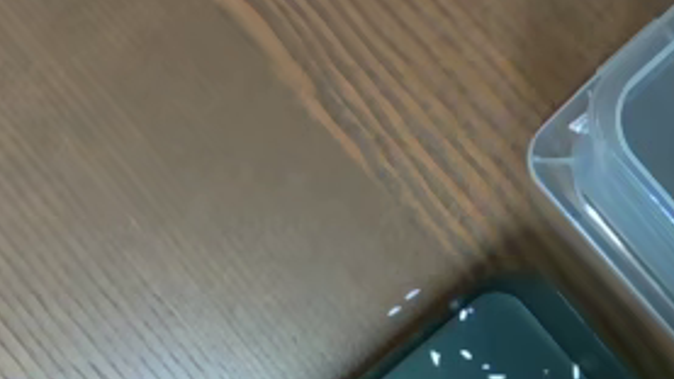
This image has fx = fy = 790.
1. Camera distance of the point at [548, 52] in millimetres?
I'd say 355 mm.
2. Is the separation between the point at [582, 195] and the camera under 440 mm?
Yes.
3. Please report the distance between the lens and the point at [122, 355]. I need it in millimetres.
The depth is 352 mm.
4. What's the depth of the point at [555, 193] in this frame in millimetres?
Roughly 346 mm from the viewpoint.
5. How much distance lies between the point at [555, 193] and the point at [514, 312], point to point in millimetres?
Best guess: 56 mm.
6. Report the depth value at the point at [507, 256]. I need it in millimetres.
It's roughly 346 mm from the lens.
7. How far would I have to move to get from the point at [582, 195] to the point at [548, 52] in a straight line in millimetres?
It's about 67 mm.
